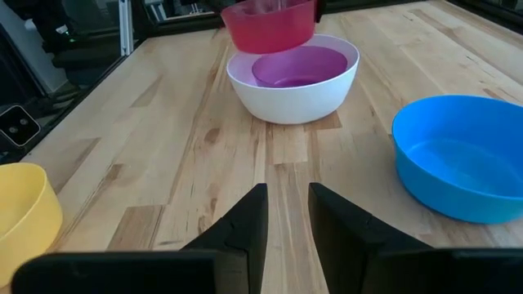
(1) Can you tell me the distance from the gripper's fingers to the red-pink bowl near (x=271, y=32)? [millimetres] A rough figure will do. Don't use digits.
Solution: two hundred twenty-four millimetres
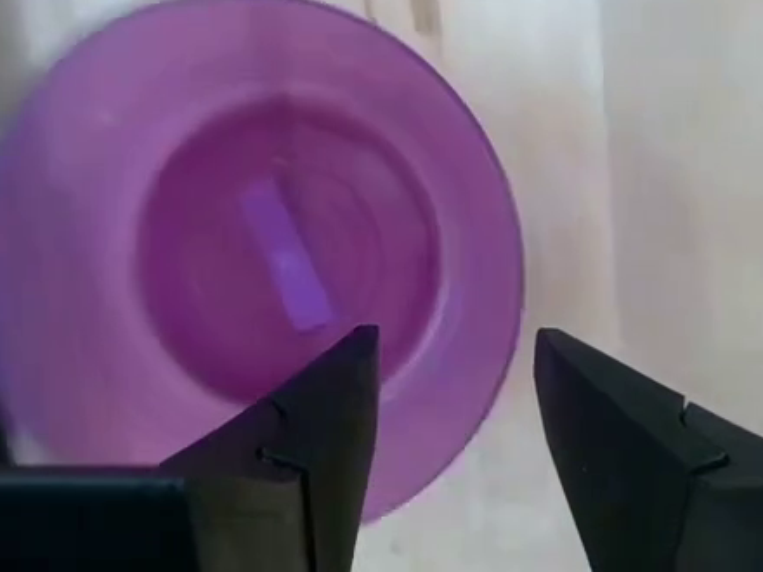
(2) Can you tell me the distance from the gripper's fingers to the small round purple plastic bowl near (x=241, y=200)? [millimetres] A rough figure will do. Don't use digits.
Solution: eighty-eight millimetres
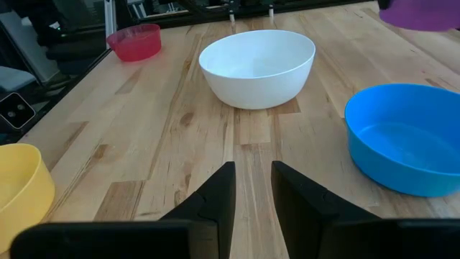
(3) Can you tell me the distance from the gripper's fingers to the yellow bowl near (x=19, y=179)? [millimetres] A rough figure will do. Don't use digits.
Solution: two hundred ninety-nine millimetres
